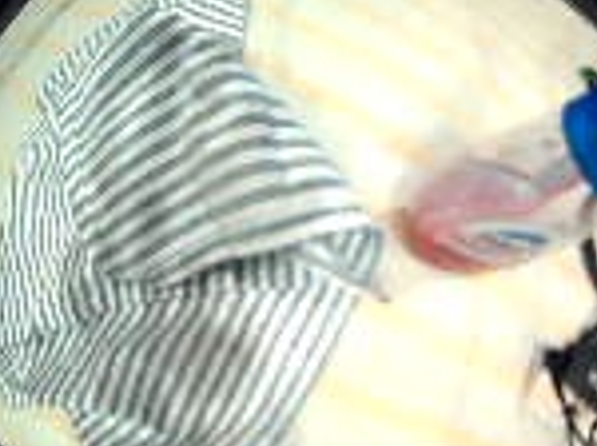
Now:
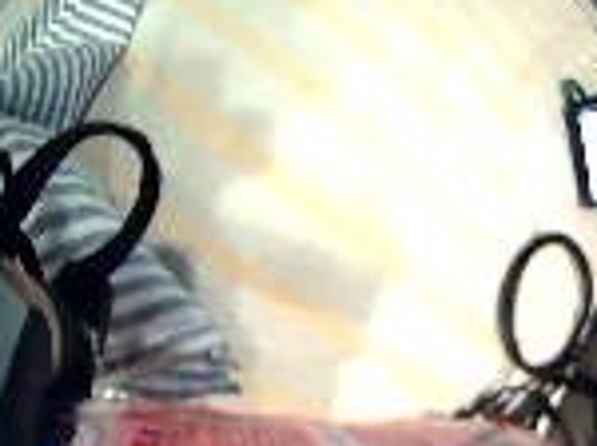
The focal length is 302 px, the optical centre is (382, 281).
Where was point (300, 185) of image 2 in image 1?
[412, 144]
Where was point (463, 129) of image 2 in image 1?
[518, 105]
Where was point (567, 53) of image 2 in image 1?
[575, 46]
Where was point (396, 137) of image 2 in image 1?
[473, 111]
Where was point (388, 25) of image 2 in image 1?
[442, 36]
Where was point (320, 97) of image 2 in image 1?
[411, 84]
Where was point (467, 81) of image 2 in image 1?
[510, 72]
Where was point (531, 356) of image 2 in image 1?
out of view
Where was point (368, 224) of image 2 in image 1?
hidden
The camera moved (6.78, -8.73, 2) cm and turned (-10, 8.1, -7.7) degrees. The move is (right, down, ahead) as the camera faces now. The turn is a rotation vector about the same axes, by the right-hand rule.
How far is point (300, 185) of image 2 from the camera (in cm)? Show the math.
Match in image 1: (412, 144)
Lens distortion: too large to triangulate
Depth ≈ 19.9 cm
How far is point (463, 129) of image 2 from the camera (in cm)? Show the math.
Match in image 1: (518, 105)
Lens distortion: too large to triangulate
Depth ≈ 25.1 cm
